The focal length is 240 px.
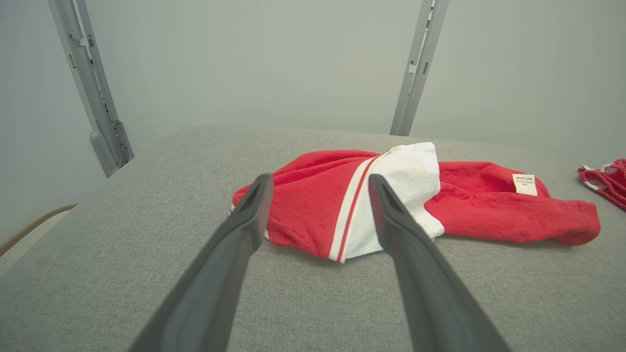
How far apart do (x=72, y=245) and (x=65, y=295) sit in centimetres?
6.4

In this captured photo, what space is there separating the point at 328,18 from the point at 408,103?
1.259ft

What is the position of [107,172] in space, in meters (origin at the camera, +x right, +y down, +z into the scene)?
(-0.670, 0.013, 0.756)

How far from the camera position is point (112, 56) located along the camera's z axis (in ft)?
2.371

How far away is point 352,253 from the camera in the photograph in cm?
23.9

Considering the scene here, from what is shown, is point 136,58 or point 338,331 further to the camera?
point 136,58

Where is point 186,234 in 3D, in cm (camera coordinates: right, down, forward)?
(-13.9, 7.3, 26.0)

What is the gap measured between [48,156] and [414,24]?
104.6cm

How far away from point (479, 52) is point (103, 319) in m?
1.019

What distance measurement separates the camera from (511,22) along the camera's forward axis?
68.9 cm

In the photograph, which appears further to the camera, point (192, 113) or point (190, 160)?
point (192, 113)

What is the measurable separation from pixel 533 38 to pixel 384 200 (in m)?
1.003

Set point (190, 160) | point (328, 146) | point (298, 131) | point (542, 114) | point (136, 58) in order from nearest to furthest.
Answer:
point (190, 160), point (328, 146), point (298, 131), point (136, 58), point (542, 114)

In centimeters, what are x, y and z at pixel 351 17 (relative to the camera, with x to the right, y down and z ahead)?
(11.4, -44.5, 69.2)

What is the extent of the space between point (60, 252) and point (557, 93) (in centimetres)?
131.1

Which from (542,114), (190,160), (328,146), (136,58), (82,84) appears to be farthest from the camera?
(542,114)

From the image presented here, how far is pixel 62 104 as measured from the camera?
23.26 inches

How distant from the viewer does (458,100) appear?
2.692 ft

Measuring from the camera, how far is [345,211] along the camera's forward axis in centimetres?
25.3

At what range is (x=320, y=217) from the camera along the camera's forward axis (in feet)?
0.804

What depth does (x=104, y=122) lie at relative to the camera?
0.754 meters

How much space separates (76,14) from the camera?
617 millimetres
